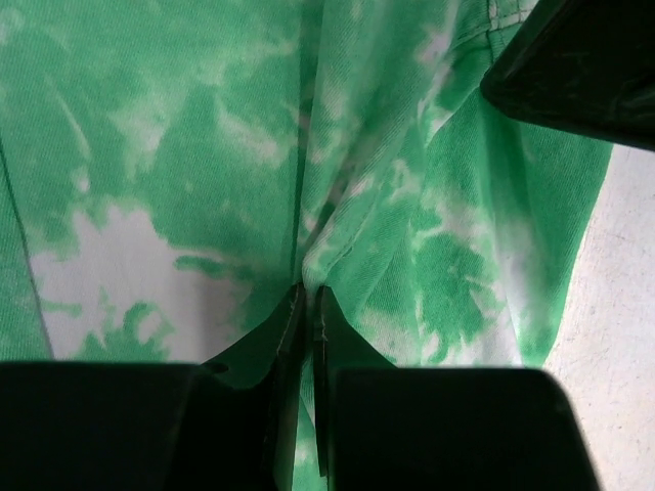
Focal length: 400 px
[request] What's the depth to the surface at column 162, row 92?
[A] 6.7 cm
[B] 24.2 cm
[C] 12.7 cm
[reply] C
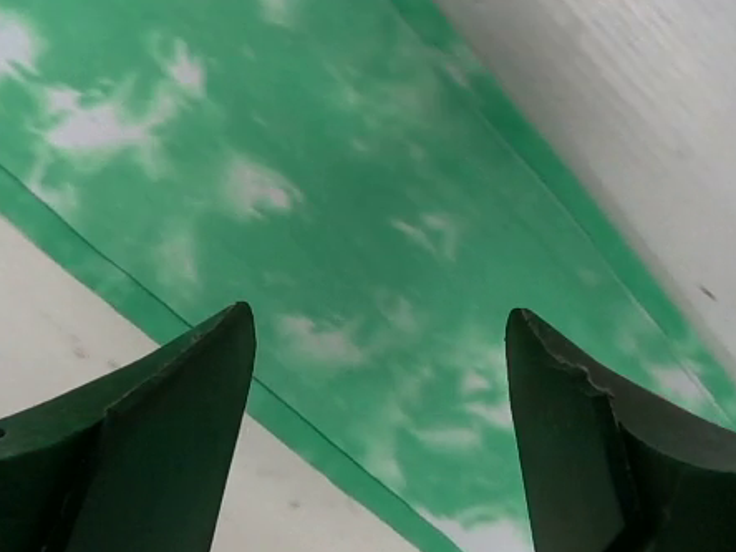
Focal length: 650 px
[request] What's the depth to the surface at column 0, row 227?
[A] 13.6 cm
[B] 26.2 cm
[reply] B
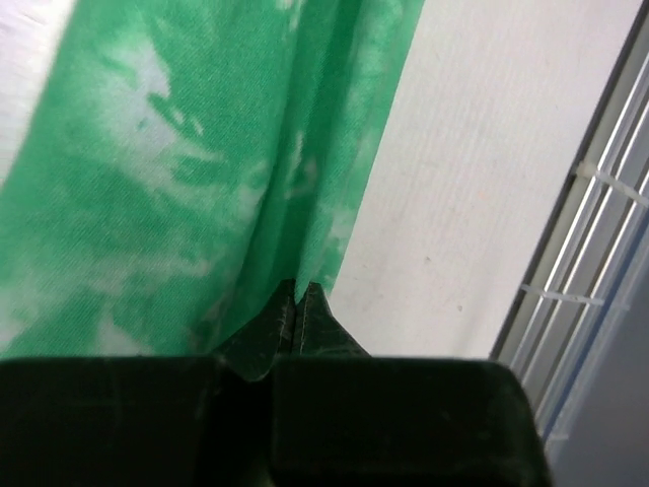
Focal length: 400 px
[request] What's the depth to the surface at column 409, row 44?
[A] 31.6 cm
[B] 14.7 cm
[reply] B
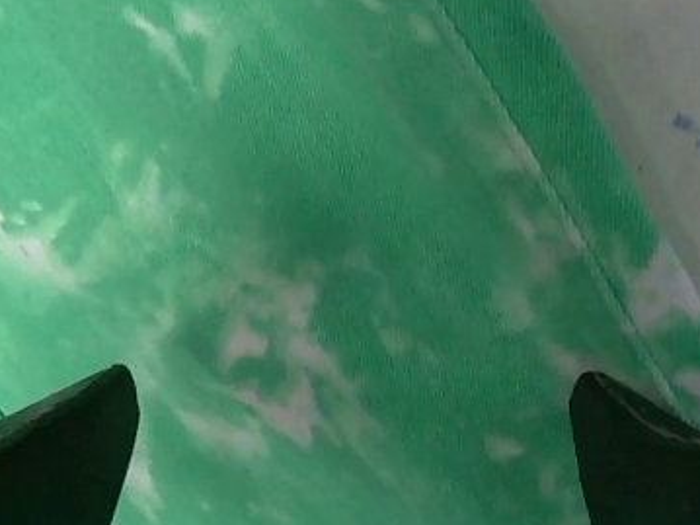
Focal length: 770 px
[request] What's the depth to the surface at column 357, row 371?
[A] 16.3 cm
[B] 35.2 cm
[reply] A
